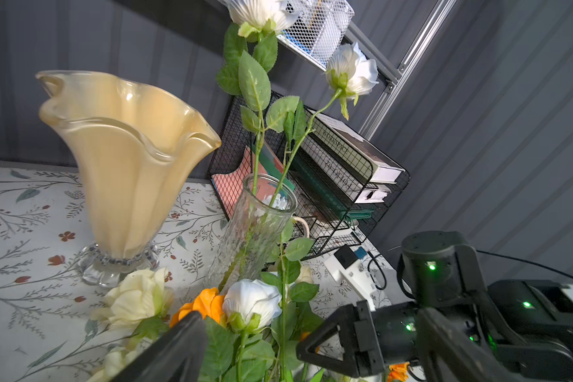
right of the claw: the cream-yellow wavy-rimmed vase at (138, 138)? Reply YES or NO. NO
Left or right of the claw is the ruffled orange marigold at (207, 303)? Left
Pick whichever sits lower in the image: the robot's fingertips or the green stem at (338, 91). The robot's fingertips
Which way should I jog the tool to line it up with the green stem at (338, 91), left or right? Right
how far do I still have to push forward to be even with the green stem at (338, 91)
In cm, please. 29.3 centimeters
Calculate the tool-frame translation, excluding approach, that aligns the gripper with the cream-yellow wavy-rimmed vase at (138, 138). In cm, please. Left by 14.5 centimeters, up by 4.5 centimeters
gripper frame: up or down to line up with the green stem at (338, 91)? Up
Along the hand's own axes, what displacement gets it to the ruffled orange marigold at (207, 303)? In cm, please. Left by 12.7 centimeters, down by 15.0 centimeters, forward by 12.8 centimeters
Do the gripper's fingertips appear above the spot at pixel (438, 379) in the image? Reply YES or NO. YES
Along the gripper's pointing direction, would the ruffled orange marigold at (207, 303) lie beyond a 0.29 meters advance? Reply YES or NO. NO
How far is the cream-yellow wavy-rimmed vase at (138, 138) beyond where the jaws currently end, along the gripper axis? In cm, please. 12.5 centimeters
